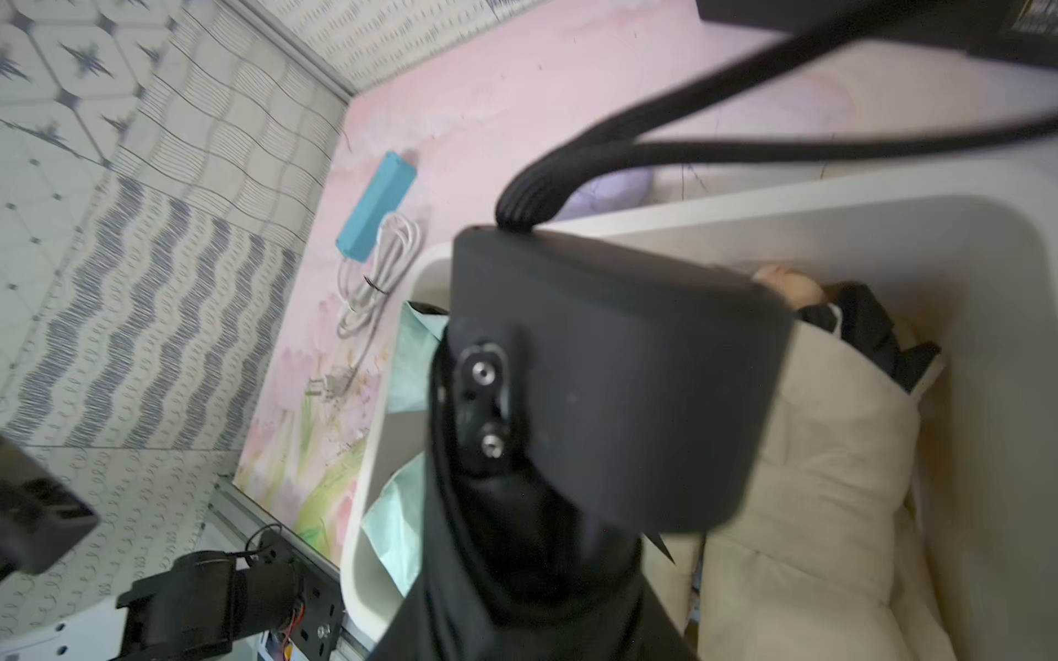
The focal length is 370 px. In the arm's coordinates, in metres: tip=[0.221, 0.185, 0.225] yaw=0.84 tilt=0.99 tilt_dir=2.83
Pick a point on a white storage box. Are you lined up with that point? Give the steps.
White storage box: pixel (945, 232)
Going straight down, the gripper lands at: (685, 509)
Gap right in the picture ~ 0.125 m
Gap up in the picture ~ 0.089 m
Picture right, in the arm's axes = (cos(yaw), sin(yaw)) = (cos(0.84), sin(0.84)) = (0.667, 0.745)
Picture up, in the arm's axes = (-sin(yaw), cos(yaw)) = (-0.745, 0.667)
Move = gap right * picture right + gap up * picture up = 0.125 * (0.667, 0.745) + 0.089 * (-0.745, 0.667) = (0.017, 0.152) m
Goal = tip + move = (0.221, 0.185) + (0.017, 0.152) = (0.238, 0.337) m
Length of the move = sqrt(0.017**2 + 0.152**2) = 0.153 m
Lined up (within 0.02 m)? 0.153 >= 0.02, so no
